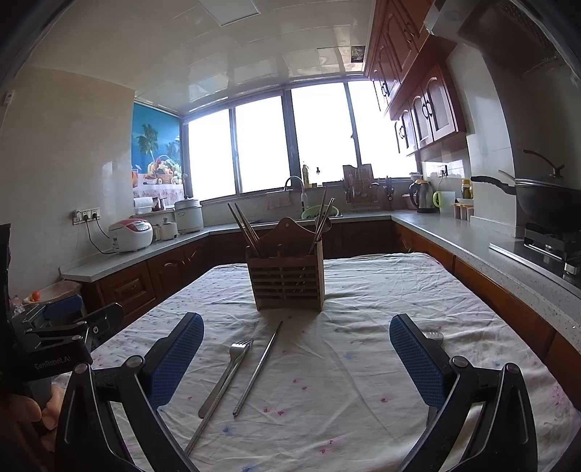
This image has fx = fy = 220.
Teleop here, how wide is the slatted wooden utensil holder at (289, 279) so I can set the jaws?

About 15.2 centimetres.

